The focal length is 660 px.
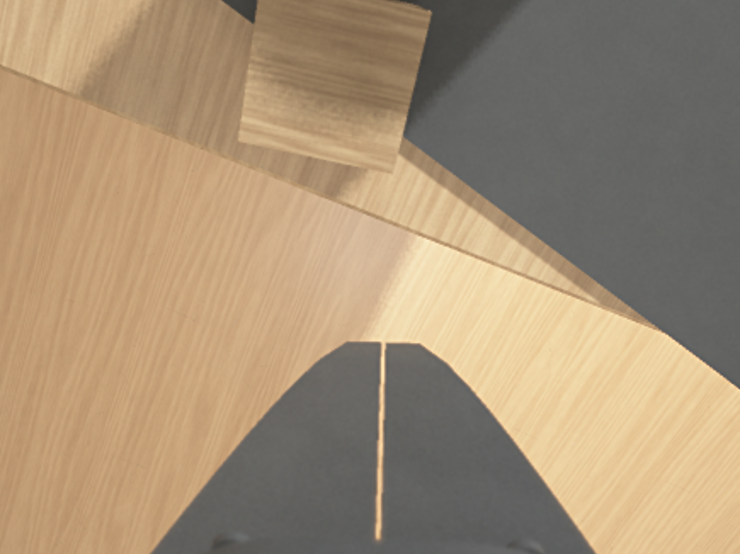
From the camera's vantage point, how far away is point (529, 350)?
0.999 metres

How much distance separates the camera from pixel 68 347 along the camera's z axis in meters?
0.984

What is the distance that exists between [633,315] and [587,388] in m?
0.854

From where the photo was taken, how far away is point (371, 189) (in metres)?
0.208

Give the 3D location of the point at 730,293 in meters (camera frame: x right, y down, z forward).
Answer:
(0.123, 0.005, 0.222)

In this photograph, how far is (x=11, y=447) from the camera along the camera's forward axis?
105.7 cm

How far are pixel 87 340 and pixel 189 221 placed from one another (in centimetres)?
25.0

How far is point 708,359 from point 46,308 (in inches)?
36.61

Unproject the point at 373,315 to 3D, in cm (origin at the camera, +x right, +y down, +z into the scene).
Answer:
(0.5, 5.6, 97.0)

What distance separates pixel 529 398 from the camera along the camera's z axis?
1035mm

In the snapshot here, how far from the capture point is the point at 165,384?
1.014m

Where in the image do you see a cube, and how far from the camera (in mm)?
(330, 72), 153 mm

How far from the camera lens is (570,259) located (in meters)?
0.216

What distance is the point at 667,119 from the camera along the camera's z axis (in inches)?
7.78

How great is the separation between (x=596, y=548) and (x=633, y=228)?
112.5 cm
